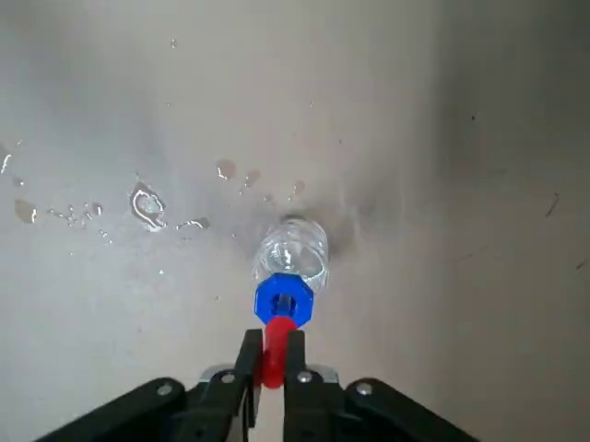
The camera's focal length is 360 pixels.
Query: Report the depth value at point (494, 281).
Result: It's about 306 mm away.
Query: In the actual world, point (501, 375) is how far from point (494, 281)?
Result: Straight line: 96 mm.
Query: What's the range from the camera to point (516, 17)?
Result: Roughly 254 mm from the viewpoint.
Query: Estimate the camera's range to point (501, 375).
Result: 329 mm from the camera.
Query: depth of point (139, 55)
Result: Close to 284 mm.
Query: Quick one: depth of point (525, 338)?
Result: It's 317 mm away.
